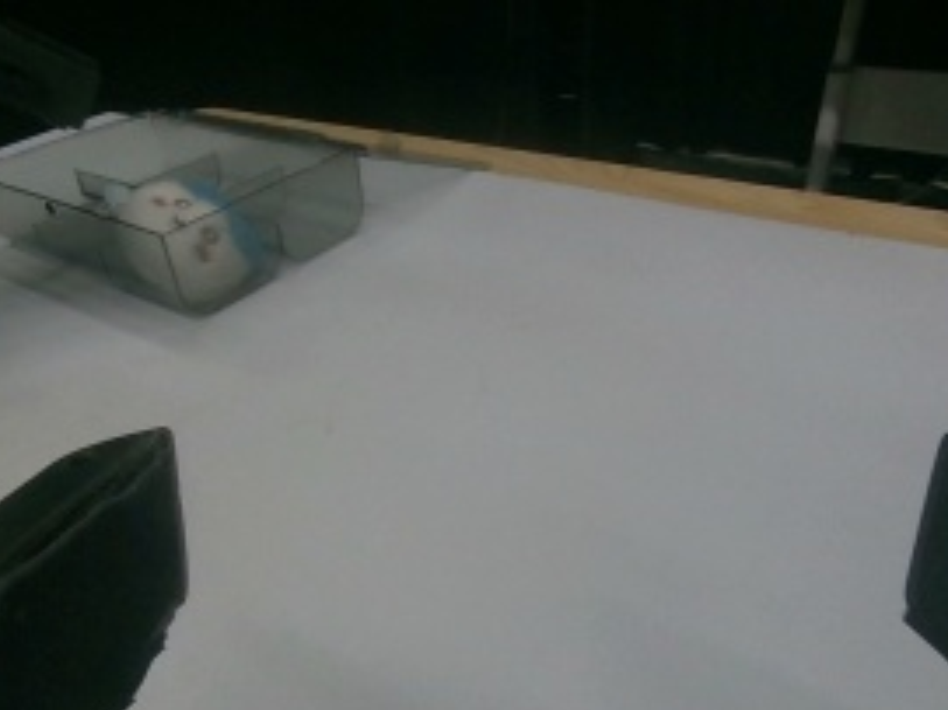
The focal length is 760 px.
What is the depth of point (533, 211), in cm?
41.9
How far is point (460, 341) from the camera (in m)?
0.319
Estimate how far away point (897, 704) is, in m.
0.179
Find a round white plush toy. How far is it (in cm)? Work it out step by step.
Position in the image: (187, 243)
Endpoints: (132, 188), (234, 290)
Size in the image = sqrt((234 - 132)^2 + (290 - 188)^2) = 144 px
Real size: about 6.8 cm
Distance = focal length * real size / size in the image = 760 * 6.8 / 144 = 35.9 cm
